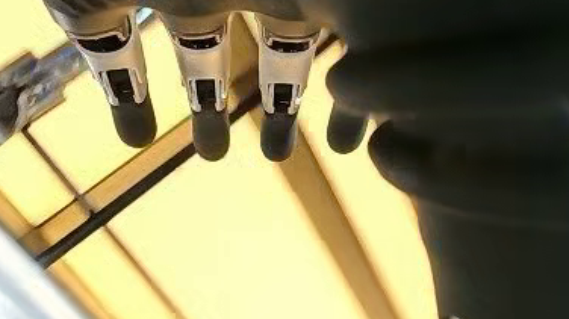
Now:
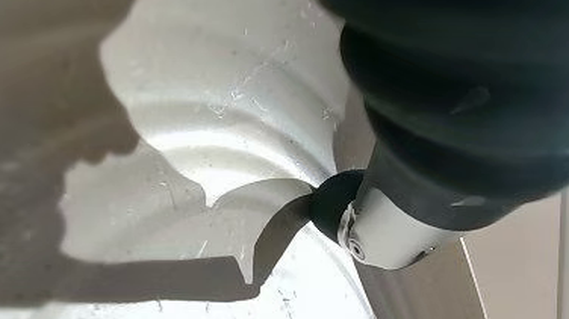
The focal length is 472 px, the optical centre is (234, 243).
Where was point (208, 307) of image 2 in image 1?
out of view
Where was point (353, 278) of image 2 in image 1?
out of view
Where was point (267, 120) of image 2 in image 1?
out of view
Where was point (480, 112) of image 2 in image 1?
on the gripper
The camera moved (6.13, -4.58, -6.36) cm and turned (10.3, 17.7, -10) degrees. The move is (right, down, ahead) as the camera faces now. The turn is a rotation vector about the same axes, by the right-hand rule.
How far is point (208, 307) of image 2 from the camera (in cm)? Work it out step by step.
Same point in image 1: out of view, so can't triangulate
Estimated depth ≈ 10.7 cm
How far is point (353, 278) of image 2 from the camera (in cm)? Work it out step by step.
Same point in image 1: out of view, so can't triangulate
Estimated depth ≈ 14.3 cm
